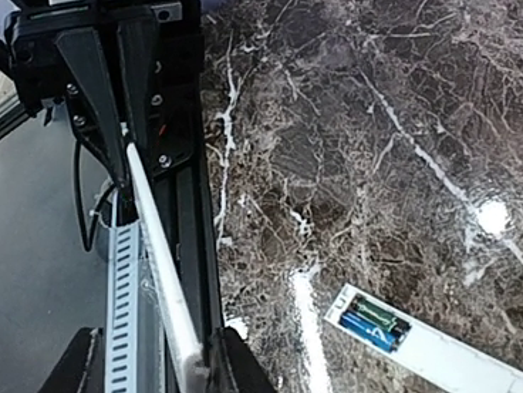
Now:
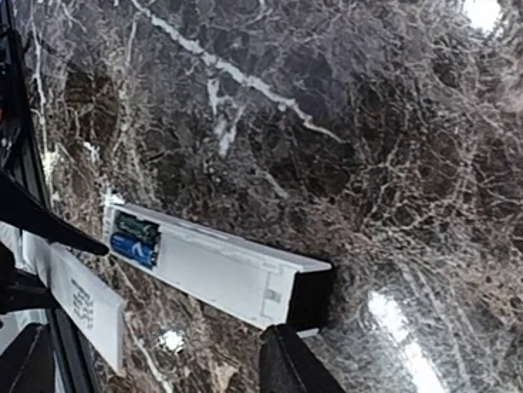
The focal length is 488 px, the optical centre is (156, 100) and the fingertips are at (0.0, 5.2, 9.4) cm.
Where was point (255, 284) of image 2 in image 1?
[501, 385]
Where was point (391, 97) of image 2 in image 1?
out of view
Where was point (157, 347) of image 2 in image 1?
out of view
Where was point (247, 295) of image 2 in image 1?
[491, 392]
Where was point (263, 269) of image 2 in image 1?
[510, 377]
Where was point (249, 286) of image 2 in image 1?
[495, 386]
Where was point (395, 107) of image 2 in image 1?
out of view
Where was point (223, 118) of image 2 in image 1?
[475, 259]
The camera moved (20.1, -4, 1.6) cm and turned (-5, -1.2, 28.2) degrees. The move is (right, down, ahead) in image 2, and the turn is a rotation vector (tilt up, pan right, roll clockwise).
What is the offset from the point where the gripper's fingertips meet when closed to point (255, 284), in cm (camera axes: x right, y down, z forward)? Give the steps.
Match in image 1: (501, 385)
Lens distortion: too large to triangulate
Estimated depth ≈ 17.8 cm
Right of the camera ≈ 3.8 cm
Down from the camera ≈ 7.1 cm
Offset = (right, down, depth) − fingertips = (3.8, 7.1, 17.8) − (0.0, 5.2, 9.4) = (3.8, 1.9, 8.4) cm
Between the fingers? no
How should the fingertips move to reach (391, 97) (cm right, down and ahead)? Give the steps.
Match in image 1: out of view, so can't triangulate
Estimated depth ≈ 16.8 cm
Right of the camera ≈ 8.8 cm
Down from the camera ≈ -0.1 cm
Offset = (right, down, depth) − fingertips = (8.8, -0.1, 16.8) − (0.0, 5.2, 9.4) = (8.8, -5.3, 7.4) cm
Between the fingers? no
